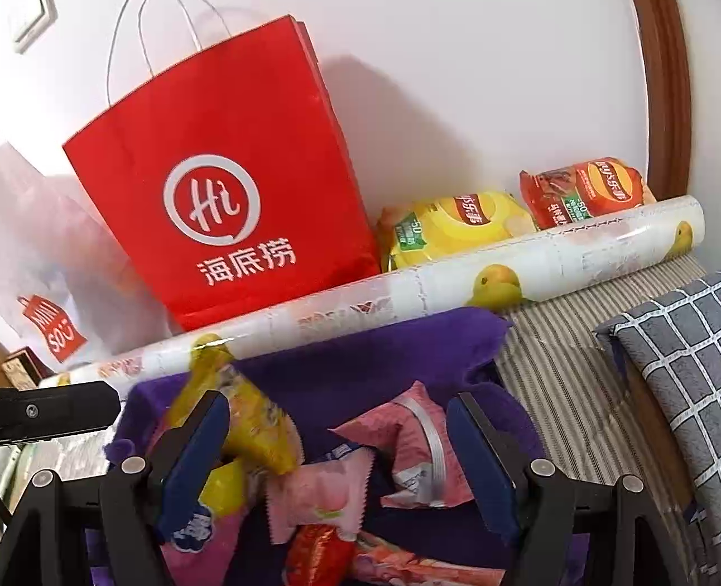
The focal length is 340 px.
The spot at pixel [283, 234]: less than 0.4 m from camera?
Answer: Yep.
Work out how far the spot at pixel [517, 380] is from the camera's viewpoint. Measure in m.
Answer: It's about 0.241 m away.
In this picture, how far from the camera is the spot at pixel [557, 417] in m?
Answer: Maybe 0.207 m.
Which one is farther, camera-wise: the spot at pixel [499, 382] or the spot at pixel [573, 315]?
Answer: the spot at pixel [573, 315]
